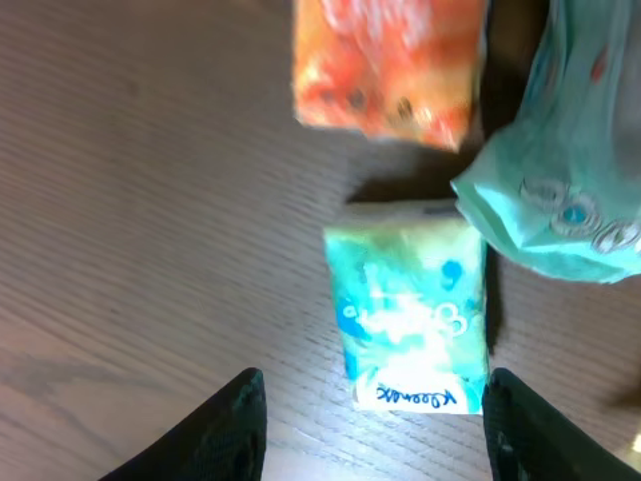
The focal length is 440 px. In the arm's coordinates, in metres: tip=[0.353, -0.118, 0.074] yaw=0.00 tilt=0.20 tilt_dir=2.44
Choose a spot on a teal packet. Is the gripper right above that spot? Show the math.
Teal packet: at (403, 246)
Where the gripper would land: (388, 303)
Gap right in the picture ≈ 0.004 m
Gap up in the picture ≈ 0.019 m
Picture right, in the arm's axes = (cos(yaw), sin(yaw)) = (cos(0.00), sin(0.00)) = (1.000, 0.000)
Picture up, in the arm's axes = (-sin(yaw), cos(yaw)) = (0.000, 1.000)
Move = gap right × picture right + gap up × picture up = 0.004 × (1.000, 0.000) + 0.019 × (0.000, 1.000) = (0.004, 0.019) m
Goal = tip + move = (0.353, -0.118) + (0.004, 0.019) = (0.357, -0.099) m
Distance to move = √(0.004² + 0.019²) = 0.019 m
Lined up (within 0.02 m)? 0.019 < 0.02, so yes
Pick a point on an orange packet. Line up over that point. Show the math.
Orange packet: at (389, 52)
Where the gripper would land: (388, 303)
Gap right in the picture ≈ -0.002 m
Gap up in the picture ≈ 0.073 m
Picture right, in the arm's axes = (cos(yaw), sin(yaw)) = (cos(0.00), sin(0.00)) = (1.000, 0.000)
Picture up, in the arm's axes = (-sin(yaw), cos(yaw)) = (0.000, 1.000)
Move = gap right × picture right + gap up × picture up = -0.002 × (1.000, 0.000) + 0.073 × (0.000, 1.000) = (-0.002, 0.073) m
Goal = tip + move = (0.353, -0.118) + (-0.002, 0.073) = (0.351, -0.045) m
Distance to move = √((-0.002)² + 0.073²) = 0.073 m
Already lined up (within 0.02 m)? 0.073 ≥ 0.02, so no
